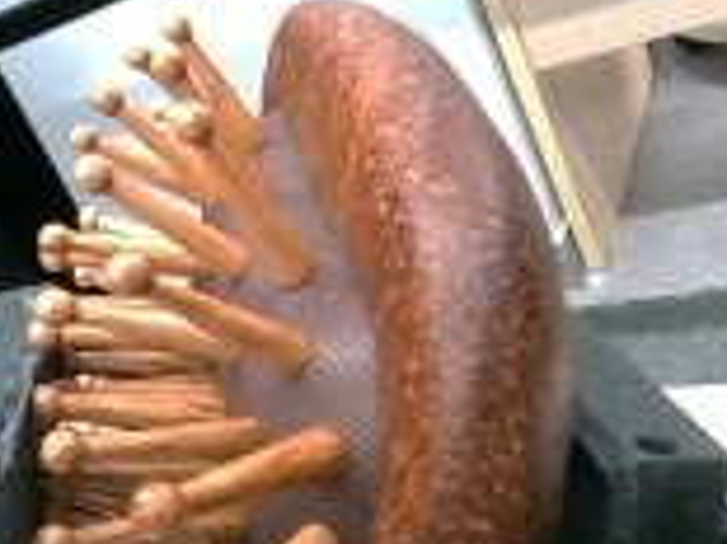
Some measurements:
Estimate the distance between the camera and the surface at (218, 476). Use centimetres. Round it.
The estimated depth of the surface at (218, 476) from the camera is 8cm.
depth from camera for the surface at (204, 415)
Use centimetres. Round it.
Along the camera's viewing axis, the surface at (204, 415) is 9cm out.
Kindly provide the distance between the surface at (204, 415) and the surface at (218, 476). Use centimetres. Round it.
The actual distance between the surface at (204, 415) and the surface at (218, 476) is close to 1cm.
